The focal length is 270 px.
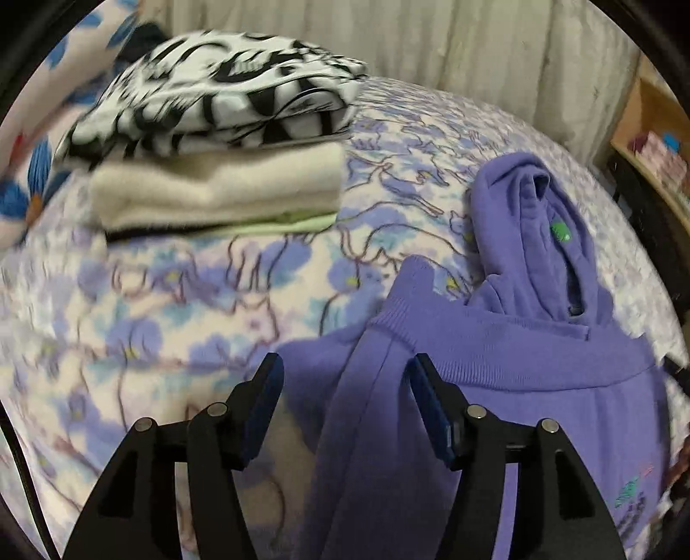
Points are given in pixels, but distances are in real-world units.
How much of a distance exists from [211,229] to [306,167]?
0.356 feet

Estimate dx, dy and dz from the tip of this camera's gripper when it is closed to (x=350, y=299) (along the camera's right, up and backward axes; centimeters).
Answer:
(0.5, 3.0, -6.5)

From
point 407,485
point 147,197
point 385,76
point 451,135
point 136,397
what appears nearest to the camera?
point 407,485

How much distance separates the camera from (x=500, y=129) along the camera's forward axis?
0.549 meters

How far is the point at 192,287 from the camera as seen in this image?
18.3 cm

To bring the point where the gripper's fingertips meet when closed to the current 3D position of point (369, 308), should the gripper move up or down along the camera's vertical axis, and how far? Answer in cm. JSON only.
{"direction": "up", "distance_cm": 2.3}

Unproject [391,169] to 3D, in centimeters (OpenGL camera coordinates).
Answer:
(6.1, 15.4, -30.4)

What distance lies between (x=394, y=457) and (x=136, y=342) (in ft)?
0.591

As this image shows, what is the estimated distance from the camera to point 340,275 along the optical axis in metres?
0.208

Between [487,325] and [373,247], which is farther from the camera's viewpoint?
[373,247]

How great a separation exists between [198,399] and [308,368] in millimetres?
73

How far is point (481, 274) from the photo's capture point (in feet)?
0.752

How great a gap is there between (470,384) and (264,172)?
205mm

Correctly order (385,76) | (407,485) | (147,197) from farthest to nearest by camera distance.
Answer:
(385,76)
(147,197)
(407,485)

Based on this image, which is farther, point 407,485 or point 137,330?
point 137,330

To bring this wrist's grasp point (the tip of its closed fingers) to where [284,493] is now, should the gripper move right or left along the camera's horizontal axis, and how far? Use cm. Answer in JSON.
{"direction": "left", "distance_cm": 3.2}

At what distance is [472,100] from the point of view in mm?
732

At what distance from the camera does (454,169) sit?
12.93 inches

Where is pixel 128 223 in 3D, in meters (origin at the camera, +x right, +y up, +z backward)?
(-0.207, 0.066, -0.187)

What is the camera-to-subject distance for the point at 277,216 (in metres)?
0.223

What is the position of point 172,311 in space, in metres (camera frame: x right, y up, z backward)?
(-0.127, -0.014, -0.168)

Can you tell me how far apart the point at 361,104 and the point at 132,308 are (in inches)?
20.13

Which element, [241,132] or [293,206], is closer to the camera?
[241,132]

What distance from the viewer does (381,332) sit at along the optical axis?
13.3cm

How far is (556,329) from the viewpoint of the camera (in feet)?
0.509

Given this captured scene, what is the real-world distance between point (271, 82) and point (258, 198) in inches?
3.83

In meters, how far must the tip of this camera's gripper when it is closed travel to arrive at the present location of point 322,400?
0.027
